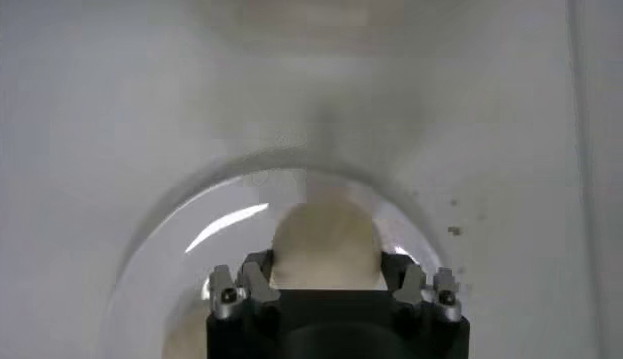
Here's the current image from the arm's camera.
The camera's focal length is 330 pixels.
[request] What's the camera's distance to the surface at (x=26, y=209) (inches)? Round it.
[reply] 12 in
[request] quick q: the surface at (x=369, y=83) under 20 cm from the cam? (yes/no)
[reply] No
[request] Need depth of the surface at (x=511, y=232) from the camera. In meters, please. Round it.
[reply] 0.35 m
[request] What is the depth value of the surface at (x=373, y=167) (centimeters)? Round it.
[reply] 34 cm
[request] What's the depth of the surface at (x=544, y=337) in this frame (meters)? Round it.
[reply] 0.35 m
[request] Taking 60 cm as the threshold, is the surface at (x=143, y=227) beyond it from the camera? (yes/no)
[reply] No
